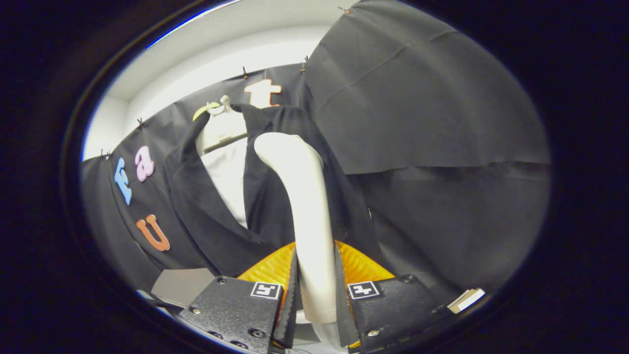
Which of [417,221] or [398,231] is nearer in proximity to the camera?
[417,221]

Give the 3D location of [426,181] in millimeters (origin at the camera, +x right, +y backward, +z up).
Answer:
(331, -404, -7)

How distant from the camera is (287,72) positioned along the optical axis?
2.704 ft

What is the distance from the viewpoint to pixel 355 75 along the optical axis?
468 millimetres

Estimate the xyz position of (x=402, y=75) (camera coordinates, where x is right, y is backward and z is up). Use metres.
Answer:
(0.247, -0.314, 0.355)

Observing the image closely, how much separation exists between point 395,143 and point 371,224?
29.8 cm

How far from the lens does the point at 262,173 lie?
0.298 meters

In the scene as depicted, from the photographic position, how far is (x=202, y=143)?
0.291 m

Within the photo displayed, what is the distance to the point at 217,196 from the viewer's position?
0.274 m

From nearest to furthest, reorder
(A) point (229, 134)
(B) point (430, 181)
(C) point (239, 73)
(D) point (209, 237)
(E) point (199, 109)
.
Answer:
(D) point (209, 237) < (A) point (229, 134) < (B) point (430, 181) < (E) point (199, 109) < (C) point (239, 73)

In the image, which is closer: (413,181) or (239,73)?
(413,181)

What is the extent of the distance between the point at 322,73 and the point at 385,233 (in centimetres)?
102.9

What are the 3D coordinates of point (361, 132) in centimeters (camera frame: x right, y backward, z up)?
(16.6, -57.9, 20.9)

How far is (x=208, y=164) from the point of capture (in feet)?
0.939

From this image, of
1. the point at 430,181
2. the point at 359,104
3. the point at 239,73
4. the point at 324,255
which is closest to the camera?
the point at 324,255

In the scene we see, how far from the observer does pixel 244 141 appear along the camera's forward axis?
0.308m

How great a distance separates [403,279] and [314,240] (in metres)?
0.074

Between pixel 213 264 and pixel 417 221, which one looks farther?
pixel 417 221

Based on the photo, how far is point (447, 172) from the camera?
327 millimetres

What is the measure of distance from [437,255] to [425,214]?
0.266 m

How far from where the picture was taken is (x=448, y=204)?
35.0cm

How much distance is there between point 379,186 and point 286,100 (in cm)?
78.6

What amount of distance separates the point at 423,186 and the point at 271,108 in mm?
507
